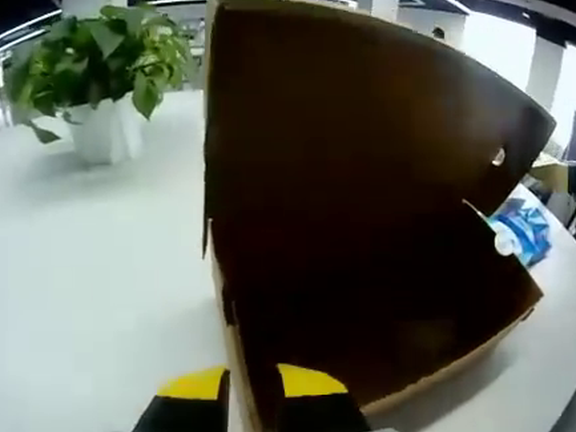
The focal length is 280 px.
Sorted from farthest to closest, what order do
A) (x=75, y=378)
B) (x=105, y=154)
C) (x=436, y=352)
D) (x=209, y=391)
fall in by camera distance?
(x=105, y=154) > (x=436, y=352) > (x=75, y=378) > (x=209, y=391)

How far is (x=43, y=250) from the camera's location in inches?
10.07

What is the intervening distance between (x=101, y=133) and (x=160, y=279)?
0.322 m

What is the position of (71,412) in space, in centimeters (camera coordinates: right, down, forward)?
(-16.8, 15.4, 13.0)

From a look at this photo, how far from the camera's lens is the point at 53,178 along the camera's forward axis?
0.389 meters

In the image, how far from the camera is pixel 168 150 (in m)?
0.494

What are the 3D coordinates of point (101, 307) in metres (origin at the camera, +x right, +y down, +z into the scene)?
(-0.179, 0.086, 0.217)

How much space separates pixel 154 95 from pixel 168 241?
22.6 centimetres

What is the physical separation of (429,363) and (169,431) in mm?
242

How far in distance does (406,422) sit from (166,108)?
34.06 inches

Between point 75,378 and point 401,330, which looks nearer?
point 75,378

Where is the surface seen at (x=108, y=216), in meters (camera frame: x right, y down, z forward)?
(-0.241, -0.005, 0.325)

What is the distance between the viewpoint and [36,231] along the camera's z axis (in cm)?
27.9

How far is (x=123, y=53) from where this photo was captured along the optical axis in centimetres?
32.1

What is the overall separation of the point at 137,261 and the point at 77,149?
328 mm

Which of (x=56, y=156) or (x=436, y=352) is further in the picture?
(x=56, y=156)

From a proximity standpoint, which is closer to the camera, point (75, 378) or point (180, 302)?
point (75, 378)

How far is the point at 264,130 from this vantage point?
0.511 ft

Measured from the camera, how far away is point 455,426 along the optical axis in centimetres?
16.5

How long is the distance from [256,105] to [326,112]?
45 millimetres

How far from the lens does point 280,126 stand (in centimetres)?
15.7

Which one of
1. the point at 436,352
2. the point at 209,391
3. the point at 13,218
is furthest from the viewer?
the point at 13,218

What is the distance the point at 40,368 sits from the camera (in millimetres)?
148
